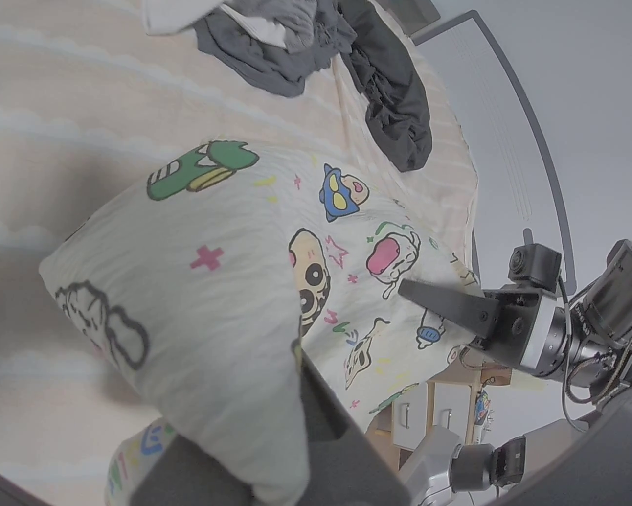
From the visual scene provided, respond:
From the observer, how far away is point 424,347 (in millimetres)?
171

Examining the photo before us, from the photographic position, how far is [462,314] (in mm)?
157

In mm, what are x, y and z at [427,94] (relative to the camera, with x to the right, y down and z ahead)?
(435, -559, 798)

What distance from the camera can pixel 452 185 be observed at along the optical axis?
792 millimetres

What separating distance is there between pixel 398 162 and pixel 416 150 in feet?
0.17

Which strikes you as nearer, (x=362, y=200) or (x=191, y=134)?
(x=191, y=134)

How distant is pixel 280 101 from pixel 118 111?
0.639 feet

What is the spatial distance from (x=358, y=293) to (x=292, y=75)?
260mm

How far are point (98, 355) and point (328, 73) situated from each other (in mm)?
483

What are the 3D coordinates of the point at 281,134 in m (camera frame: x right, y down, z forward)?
(-0.037, -0.134, 0.267)

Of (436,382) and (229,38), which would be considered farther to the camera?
(436,382)

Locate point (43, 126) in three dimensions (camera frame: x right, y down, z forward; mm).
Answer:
(-177, -78, 92)

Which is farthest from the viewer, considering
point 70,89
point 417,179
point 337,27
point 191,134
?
point 417,179

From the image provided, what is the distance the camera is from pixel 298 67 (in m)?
0.25

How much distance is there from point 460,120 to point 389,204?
1.22 metres

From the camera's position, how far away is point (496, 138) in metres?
1.00

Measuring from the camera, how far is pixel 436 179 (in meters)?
0.74

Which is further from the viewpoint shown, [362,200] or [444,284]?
[362,200]

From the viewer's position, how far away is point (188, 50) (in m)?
0.18

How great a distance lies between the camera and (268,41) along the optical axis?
0.23m

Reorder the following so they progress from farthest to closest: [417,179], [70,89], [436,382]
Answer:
[436,382]
[417,179]
[70,89]

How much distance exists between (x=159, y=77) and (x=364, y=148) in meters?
0.34

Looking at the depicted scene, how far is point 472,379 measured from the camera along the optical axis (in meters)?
0.91
